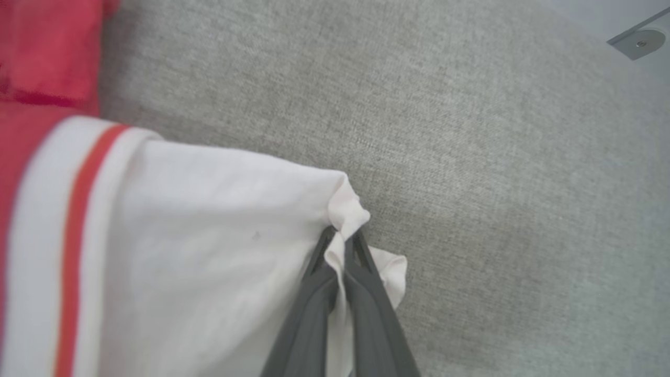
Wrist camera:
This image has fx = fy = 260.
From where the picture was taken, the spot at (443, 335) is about 10.6 cm away.
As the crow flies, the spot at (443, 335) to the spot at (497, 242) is 4.8 cm.
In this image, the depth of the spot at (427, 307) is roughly 10.6 cm.
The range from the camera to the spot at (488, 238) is 11.4 cm.
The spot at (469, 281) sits 11.1 cm from the camera.
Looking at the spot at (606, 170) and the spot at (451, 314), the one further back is the spot at (606, 170).
